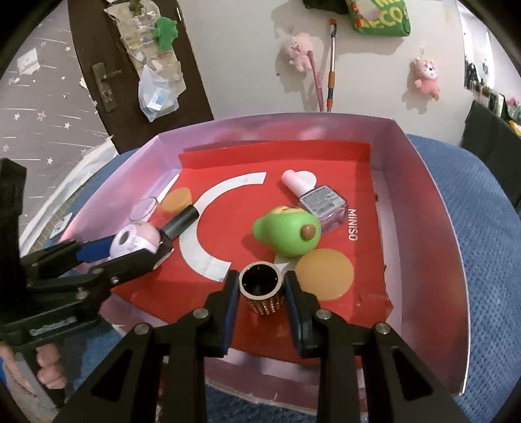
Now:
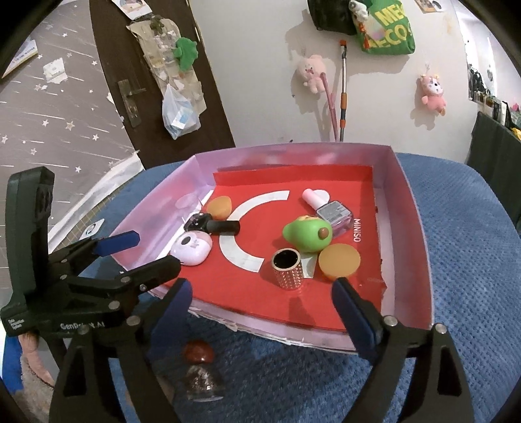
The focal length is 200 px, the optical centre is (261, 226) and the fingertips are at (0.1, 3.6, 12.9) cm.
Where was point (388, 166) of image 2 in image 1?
[391, 143]
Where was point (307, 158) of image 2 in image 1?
[289, 133]
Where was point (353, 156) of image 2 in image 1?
[346, 131]
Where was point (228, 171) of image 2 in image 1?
[195, 150]
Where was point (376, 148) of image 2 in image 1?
[375, 121]
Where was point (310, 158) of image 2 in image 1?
[293, 133]
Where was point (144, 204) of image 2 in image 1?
[98, 196]
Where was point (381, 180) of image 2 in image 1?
[380, 161]
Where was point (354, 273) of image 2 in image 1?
[349, 289]
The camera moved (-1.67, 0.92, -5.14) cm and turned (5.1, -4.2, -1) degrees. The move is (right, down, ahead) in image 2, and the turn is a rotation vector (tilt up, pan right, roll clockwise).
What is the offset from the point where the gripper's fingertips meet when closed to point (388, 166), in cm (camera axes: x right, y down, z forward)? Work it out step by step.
Match in image 1: (391, 143)
Lens distortion: significant, but it mostly cancels in the depth
With the camera's turn undone = (391, 143) rotated by (-5.1, 4.2, 1) degrees = (410, 162)
Shift in x = 410 - 388 = 22 px
Pixels from centre = 410 - 261 = 149 px
Depth = (focal length × move right - pixels from centre × move ahead) / shift = (200 × (-1.67) - 149 × (-5.14)) / 22 = (-334 - (-765.86)) / 22 = 431.86 / 22 = 19.6 cm
Right of the camera ≈ 15.1 cm
Down from the camera ≈ -7.1 cm
From the fingertips = (right, down, depth) - fingertips = (15.1, -7.1, 19.6) - (0.1, 3.6, 12.9) = (15.0, -10.7, 6.7) cm
Between the fingers? no
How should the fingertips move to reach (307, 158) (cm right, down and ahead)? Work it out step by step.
Match in image 1: (289, 133)
Lens distortion: small
With the camera's turn undone = (289, 133) rotated by (-5.1, 4.2, 1) degrees = (304, 153)
Shift in y = 153 - 158 = -5 px, too small to triangulate
Depth ≈ 26.0 cm
Right of the camera ≈ 6.4 cm
Down from the camera ≈ -9.3 cm
From the fingertips = (right, down, depth) - fingertips = (6.4, -9.3, 26.0) - (0.1, 3.6, 12.9) = (6.3, -12.9, 13.1) cm
Between the fingers? no
